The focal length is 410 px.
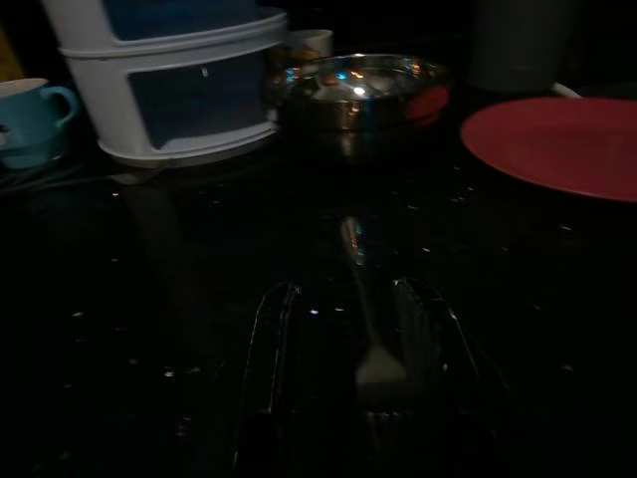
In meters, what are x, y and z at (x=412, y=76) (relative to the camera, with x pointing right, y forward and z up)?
(0.093, 0.402, 0.162)

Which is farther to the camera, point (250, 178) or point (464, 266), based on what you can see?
point (250, 178)

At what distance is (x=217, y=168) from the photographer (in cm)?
41.3

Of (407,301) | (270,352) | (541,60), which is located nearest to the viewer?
(270,352)

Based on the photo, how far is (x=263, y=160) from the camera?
16.47 inches

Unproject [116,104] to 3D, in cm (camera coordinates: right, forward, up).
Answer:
(-19.9, 39.3, 13.2)

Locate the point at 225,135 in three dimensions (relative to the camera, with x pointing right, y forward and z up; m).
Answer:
(-0.104, 0.444, 0.113)

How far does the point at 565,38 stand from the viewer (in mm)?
498

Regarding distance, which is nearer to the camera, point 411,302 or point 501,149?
point 411,302

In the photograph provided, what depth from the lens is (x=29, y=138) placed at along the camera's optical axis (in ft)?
1.440

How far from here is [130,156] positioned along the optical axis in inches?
16.81

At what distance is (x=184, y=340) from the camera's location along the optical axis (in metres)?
0.222

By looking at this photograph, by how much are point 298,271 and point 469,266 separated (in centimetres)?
10.9

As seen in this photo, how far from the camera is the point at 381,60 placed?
0.428 meters

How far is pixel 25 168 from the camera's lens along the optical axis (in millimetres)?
446

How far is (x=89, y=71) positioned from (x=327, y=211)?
0.270 meters

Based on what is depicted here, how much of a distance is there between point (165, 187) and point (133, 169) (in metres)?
0.066

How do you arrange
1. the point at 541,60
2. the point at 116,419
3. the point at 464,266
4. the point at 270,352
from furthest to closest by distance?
the point at 541,60, the point at 464,266, the point at 116,419, the point at 270,352

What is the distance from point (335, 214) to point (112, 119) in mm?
262

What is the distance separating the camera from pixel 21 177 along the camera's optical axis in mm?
429

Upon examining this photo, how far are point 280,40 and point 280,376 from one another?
16.62 inches

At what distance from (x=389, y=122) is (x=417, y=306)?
0.881 ft

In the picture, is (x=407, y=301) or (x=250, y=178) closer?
(x=407, y=301)
